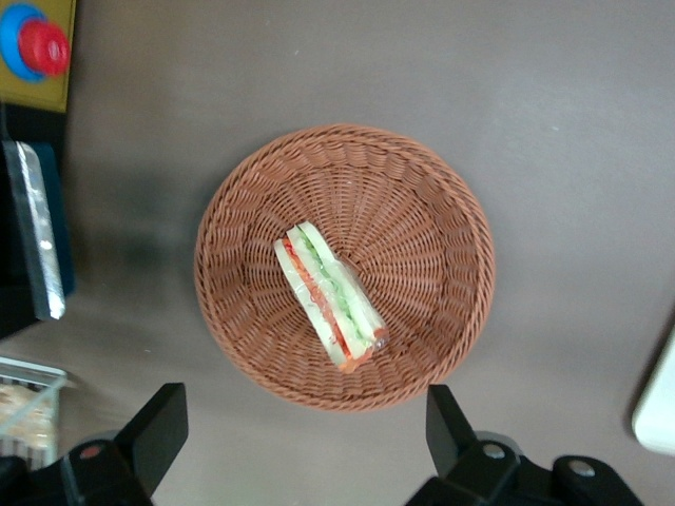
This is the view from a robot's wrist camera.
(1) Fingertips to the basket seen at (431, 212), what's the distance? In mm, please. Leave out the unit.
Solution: 295
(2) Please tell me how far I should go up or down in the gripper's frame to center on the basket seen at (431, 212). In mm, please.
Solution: up 56
